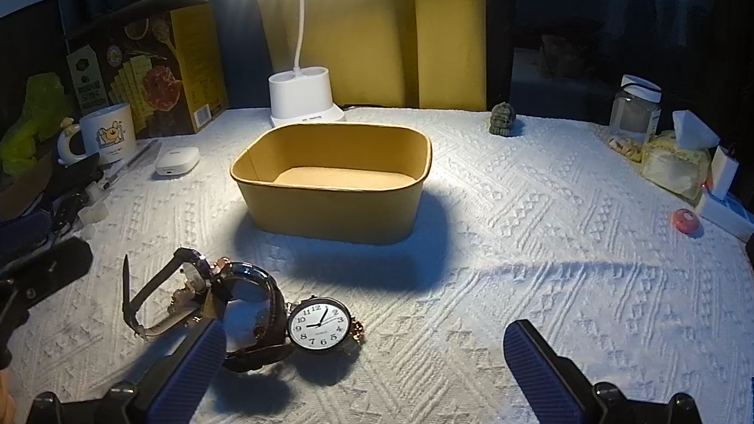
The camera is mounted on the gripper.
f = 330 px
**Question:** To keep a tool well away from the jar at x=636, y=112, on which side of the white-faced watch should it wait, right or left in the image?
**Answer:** left

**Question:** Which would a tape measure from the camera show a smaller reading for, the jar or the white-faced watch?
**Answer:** the white-faced watch

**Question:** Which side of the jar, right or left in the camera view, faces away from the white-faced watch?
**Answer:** right

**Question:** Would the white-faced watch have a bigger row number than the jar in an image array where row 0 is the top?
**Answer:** yes

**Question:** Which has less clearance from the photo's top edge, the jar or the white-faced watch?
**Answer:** the jar

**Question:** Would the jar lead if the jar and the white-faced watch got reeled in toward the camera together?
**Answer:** no

